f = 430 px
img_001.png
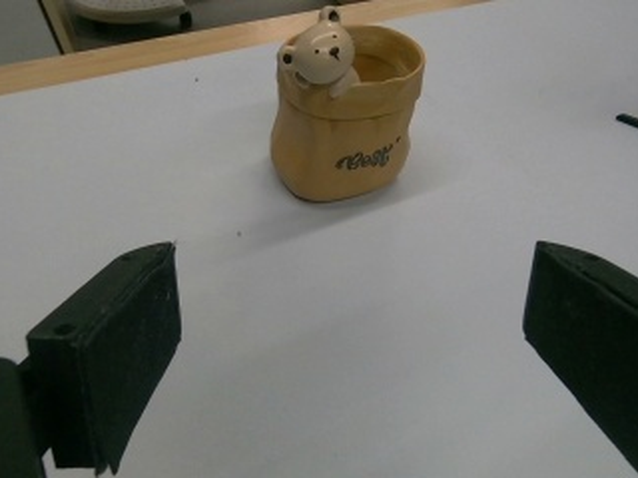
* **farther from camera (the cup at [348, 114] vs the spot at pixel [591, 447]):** The cup at [348, 114]
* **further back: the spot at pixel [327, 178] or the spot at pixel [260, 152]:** The spot at pixel [260, 152]
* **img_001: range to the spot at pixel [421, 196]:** 27.1cm
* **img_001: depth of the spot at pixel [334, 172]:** 24.2cm
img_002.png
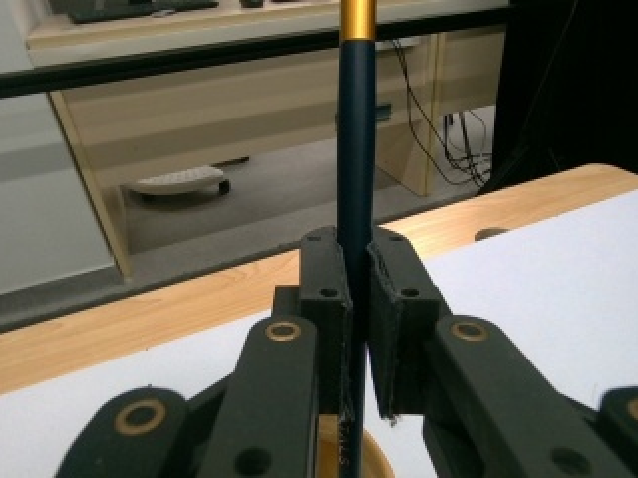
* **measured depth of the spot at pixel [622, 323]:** 31.2cm
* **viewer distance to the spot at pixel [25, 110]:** 104.3cm
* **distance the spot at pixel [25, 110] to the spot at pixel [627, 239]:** 123.8cm
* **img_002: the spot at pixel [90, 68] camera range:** 82.1cm
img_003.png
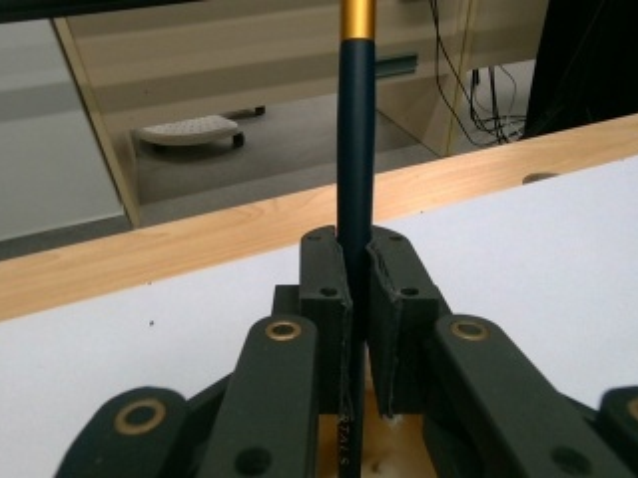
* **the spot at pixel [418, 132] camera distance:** 175.8cm
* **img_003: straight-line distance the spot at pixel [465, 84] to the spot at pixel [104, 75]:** 116.6cm
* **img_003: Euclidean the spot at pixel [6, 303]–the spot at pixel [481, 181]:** 39.1cm
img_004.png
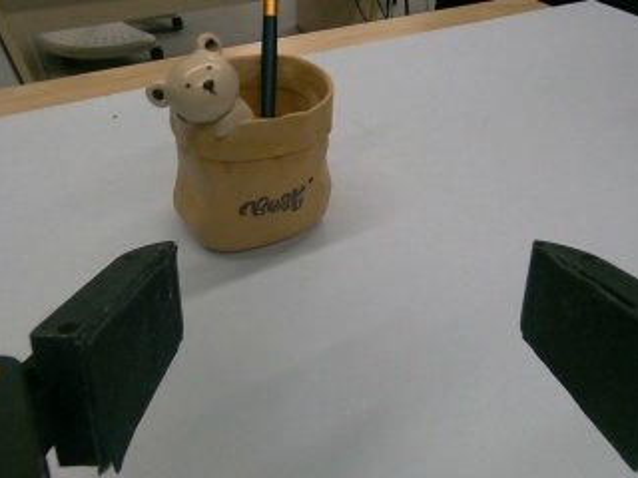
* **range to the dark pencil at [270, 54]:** 19.8cm
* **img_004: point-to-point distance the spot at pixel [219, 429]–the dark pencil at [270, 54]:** 16.2cm
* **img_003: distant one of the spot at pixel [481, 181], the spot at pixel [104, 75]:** The spot at pixel [104, 75]
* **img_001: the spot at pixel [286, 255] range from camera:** 23.6cm
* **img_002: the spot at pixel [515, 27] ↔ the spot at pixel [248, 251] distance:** 106.7cm
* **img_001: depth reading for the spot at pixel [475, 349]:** 20.4cm
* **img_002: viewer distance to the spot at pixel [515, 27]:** 127.9cm
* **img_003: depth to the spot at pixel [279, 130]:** 186.2cm
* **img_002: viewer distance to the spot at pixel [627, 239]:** 39.6cm
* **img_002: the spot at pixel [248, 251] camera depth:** 144.7cm
